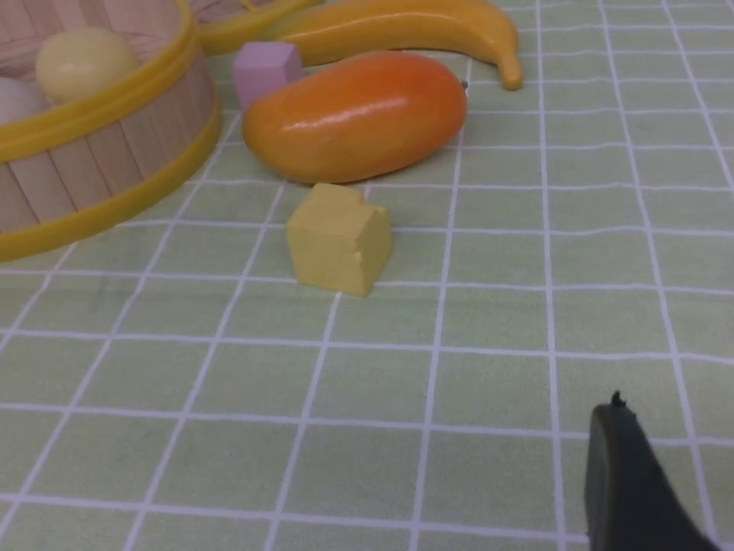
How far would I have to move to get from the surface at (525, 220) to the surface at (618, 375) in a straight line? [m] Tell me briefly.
About 0.105 m apart.
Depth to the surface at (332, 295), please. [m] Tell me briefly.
Estimated at 0.324 m.
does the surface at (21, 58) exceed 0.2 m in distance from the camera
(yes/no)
yes
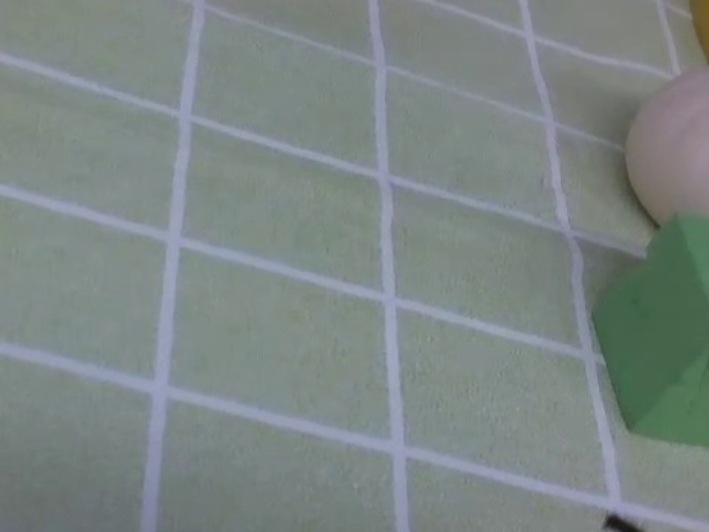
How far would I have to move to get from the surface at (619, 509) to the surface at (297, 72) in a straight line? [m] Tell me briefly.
About 0.127 m apart.
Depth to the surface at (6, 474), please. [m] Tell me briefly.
Estimated at 0.221 m.
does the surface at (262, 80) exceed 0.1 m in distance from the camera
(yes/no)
yes
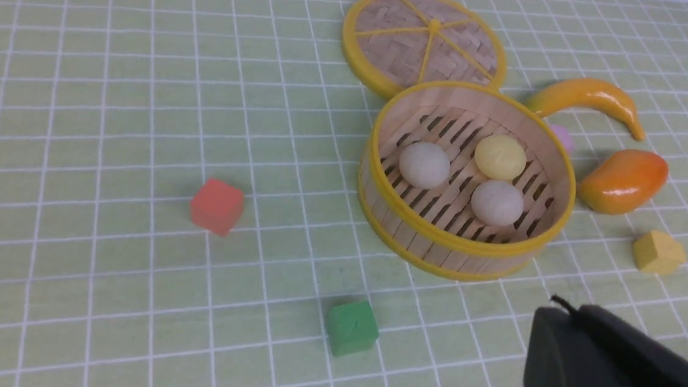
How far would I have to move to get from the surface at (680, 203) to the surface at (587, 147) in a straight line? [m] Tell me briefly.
About 0.130 m apart.
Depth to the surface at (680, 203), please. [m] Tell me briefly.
Estimated at 0.681 m.
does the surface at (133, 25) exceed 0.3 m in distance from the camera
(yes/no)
yes
